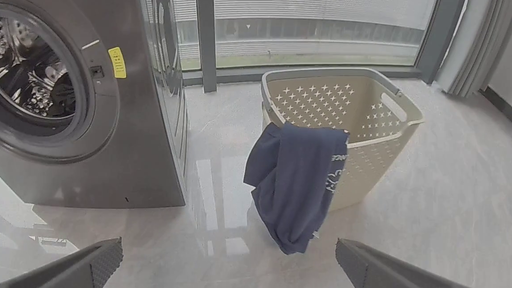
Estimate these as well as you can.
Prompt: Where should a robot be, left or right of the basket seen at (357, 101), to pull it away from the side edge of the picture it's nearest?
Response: left

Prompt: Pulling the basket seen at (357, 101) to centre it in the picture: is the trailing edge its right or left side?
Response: right

